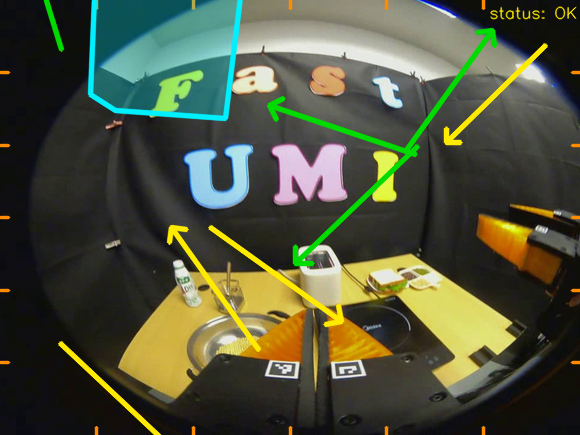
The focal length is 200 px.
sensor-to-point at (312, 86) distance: 807 mm
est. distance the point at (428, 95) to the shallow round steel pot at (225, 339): 1803 mm
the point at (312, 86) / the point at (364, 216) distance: 871 mm
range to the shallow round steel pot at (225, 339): 403 mm
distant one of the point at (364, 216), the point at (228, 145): The point at (364, 216)
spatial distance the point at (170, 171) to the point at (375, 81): 1300 mm
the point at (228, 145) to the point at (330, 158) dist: 507 mm
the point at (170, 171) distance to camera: 836 mm
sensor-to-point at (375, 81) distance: 812 mm
